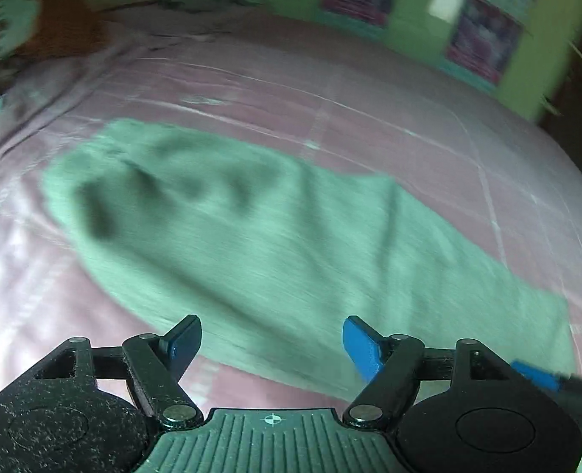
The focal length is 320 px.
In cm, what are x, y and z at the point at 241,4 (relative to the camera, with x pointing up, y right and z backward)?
(93.4, -18.7, -103.3)

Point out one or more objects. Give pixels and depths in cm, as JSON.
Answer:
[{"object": "pink checked bedspread", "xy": [400, 130], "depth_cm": 50.1}, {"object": "grey-green pants", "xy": [256, 240], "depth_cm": 27.1}, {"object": "bed", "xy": [421, 138], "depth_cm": 50.1}]

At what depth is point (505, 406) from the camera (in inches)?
2.14

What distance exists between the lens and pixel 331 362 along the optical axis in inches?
8.30

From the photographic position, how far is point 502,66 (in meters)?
1.391

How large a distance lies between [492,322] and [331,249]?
0.179m

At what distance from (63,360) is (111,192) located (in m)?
0.221

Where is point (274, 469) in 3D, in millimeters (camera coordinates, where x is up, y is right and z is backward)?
(-41, -2, -46)

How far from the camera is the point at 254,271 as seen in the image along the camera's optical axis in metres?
0.250

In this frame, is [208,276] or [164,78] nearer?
[208,276]

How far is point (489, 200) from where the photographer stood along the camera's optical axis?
1.392 feet

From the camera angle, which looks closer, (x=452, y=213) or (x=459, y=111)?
(x=452, y=213)

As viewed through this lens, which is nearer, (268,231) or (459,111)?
(268,231)

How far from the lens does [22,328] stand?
0.554 ft

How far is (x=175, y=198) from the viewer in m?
0.283

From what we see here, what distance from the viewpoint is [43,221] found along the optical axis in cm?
23.6

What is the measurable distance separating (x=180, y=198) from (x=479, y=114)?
34.35 inches

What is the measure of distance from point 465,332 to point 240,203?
24.1 centimetres
